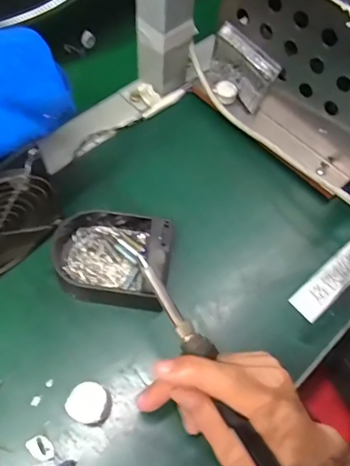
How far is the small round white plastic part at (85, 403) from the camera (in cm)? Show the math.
Edges: (64, 404), (111, 404)
Physical size: about 3.5 cm
Size in the image = 111 - 64 = 47 px
Focal length: about 440 px
Depth = focal length * physical size / size in the image = 440 * 3.5 / 47 = 32.8 cm
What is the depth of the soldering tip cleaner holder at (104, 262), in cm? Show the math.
Edges: (51, 257), (170, 257)
Physical size: about 10.4 cm
Size in the image = 170 - 51 = 119 px
Depth = focal length * physical size / size in the image = 440 * 10.4 / 119 = 38.5 cm
